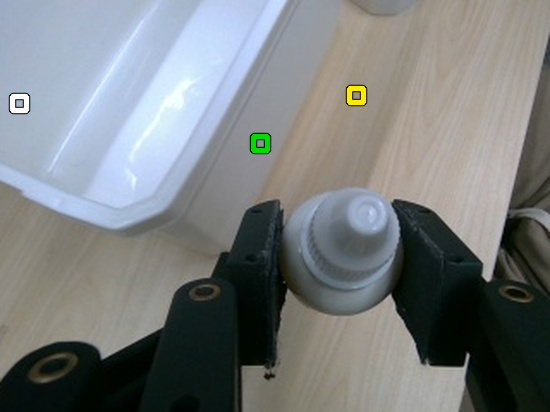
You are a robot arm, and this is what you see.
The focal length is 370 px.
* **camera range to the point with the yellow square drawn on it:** 28 centimeters
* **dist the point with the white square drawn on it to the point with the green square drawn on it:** 17 centimeters
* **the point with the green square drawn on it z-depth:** 23 centimeters
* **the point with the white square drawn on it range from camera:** 26 centimeters
